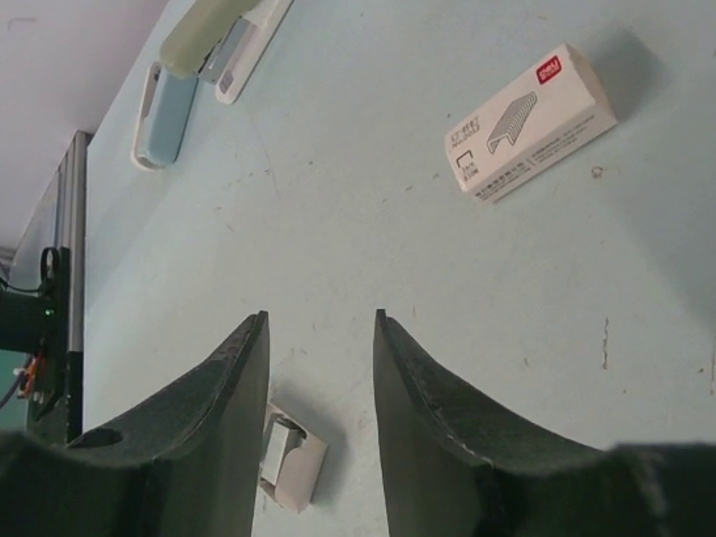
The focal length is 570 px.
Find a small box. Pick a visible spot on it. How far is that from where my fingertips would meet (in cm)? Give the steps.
Where the fingertips would meet: at (319, 325), depth ≈ 14.9 cm
Small box: at (550, 110), depth ≈ 18.4 cm
Ahead = object depth - fingertip depth = 18.4 - 14.9 = 3.5 cm
Right of the fingertips ≈ 7.5 cm
Down from the fingertips ≈ -6.6 cm
Distance = √(ahead² + right² + down²) = √(3.5² + 7.5² + (-6.6)²) = 10.6 cm
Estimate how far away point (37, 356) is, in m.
0.618
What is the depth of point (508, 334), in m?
0.198
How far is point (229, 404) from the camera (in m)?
0.087
